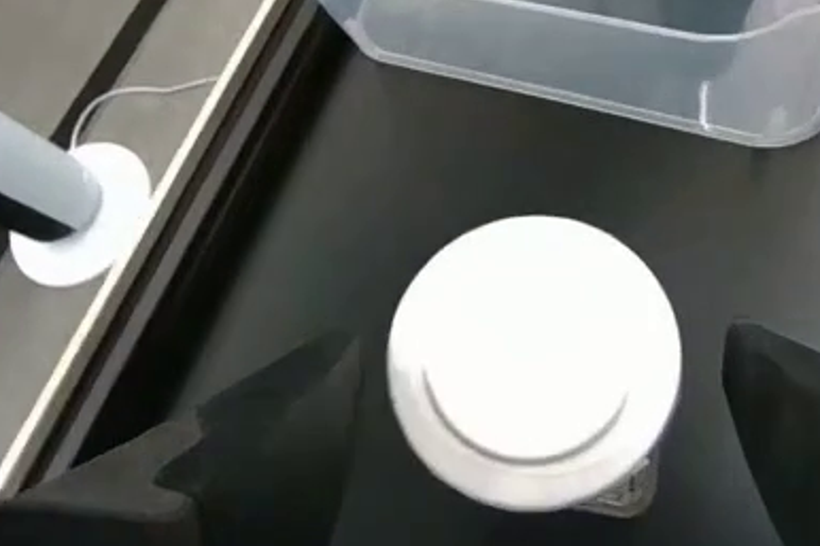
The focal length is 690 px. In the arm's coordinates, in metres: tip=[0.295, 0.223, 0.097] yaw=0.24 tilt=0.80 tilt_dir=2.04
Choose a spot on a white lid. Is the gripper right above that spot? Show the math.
White lid: pixel (532, 338)
Where the gripper would land: (547, 351)
Gap right in the picture ~ -0.001 m
Gap up in the picture ~ 0.000 m
Picture right, in the arm's axes = (cos(yaw), sin(yaw)) = (cos(0.24), sin(0.24)) = (0.971, 0.238)
Picture up, in the arm's axes = (-sin(yaw), cos(yaw)) = (-0.238, 0.971)
Move = gap right * picture right + gap up * picture up = -0.001 * (0.971, 0.238) + 0.000 * (-0.238, 0.971) = (-0.001, 0.000) m
Target = tip + move = (0.295, 0.223) + (-0.001, 0.000) = (0.294, 0.223) m
Length of the move = sqrt((-0.001)**2 + 0.000**2) = 0.001 m
Lined up (within 0.02 m)? 0.001 < 0.02, so yes
